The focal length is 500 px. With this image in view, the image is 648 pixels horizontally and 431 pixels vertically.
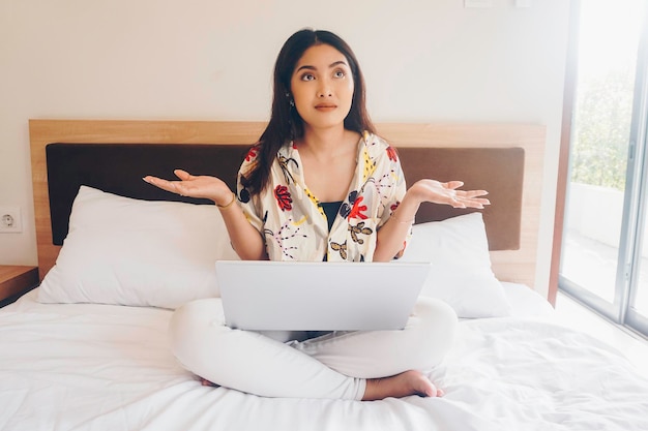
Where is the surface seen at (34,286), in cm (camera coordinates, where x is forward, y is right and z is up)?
(204, -119, -29)

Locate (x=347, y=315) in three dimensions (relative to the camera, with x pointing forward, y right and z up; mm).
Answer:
(1038, 49, -209)

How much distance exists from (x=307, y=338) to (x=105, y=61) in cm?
141

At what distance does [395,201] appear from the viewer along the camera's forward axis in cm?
142

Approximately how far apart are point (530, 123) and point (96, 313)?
70.5 inches

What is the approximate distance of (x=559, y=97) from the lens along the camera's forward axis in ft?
6.82

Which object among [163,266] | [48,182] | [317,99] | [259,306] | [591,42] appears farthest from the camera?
[591,42]

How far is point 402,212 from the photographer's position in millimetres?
1293

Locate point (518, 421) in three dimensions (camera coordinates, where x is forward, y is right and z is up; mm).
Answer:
(920, 359, -381)

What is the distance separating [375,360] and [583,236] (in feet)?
8.56

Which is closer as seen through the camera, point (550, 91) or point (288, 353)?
point (288, 353)

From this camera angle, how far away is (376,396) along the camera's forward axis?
109cm

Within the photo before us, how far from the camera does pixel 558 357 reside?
1216mm

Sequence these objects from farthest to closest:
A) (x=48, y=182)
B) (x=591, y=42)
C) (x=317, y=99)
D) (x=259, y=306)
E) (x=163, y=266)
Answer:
(x=591, y=42)
(x=48, y=182)
(x=163, y=266)
(x=317, y=99)
(x=259, y=306)

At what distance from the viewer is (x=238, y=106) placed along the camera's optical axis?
6.60 feet

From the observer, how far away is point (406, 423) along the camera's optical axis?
0.92 metres

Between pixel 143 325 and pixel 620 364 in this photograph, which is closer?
pixel 620 364

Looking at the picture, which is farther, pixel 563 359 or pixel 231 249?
pixel 231 249

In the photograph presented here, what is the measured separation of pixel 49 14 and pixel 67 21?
0.24 feet

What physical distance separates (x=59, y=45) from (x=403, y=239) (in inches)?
61.8

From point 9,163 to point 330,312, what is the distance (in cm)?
168

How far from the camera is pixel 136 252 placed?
166 cm

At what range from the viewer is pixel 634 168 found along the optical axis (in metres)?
2.42
